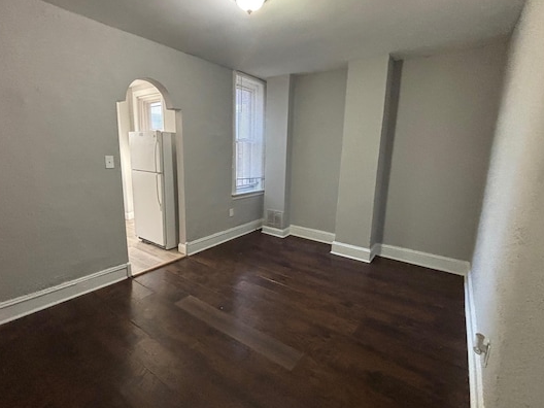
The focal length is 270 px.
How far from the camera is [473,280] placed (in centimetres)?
260

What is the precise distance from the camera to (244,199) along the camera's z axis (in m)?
4.26

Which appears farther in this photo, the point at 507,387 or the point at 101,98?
the point at 101,98

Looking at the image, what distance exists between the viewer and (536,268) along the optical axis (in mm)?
989

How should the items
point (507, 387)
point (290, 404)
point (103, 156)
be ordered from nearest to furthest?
point (507, 387) < point (290, 404) < point (103, 156)

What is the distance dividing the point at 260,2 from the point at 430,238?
309cm

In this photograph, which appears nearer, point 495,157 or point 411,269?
point 495,157

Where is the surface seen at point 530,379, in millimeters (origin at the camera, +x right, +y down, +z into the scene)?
(818, 560, 913)

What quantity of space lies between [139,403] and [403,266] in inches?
121

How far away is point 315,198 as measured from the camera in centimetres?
421

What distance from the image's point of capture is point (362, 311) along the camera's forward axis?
2.43 metres

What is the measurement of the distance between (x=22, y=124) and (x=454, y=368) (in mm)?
3520

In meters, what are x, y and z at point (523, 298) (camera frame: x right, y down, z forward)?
(0.93, 0.35, 1.07)

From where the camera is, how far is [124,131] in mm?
4602

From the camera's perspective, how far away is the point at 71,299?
236 cm

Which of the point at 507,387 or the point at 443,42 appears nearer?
the point at 507,387

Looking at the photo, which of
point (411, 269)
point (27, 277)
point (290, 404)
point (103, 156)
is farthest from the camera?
point (411, 269)

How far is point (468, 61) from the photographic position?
2954mm

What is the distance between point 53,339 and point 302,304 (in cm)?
194

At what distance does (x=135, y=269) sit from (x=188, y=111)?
192 centimetres

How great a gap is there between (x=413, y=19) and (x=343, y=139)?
142 cm

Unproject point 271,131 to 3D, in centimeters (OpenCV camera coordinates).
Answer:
(-2, -114, 427)

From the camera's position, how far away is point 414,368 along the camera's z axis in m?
1.82
